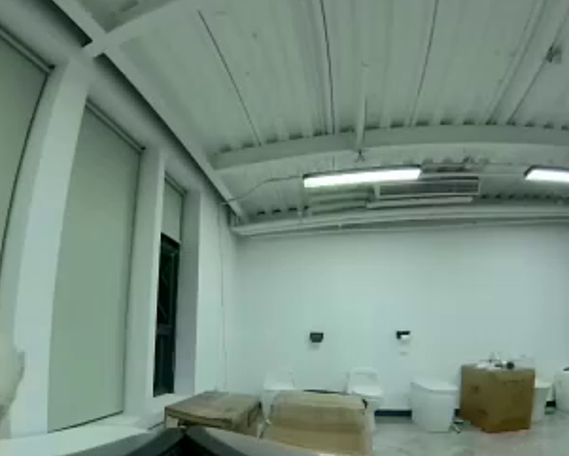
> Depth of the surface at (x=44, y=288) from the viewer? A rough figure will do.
About 0.96 m
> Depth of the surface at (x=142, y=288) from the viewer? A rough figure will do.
About 1.82 m
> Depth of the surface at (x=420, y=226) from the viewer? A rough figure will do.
About 4.07 m
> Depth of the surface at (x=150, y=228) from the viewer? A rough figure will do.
About 1.99 m
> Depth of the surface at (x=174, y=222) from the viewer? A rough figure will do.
About 2.80 m
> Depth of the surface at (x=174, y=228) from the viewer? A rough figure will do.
About 2.78 m
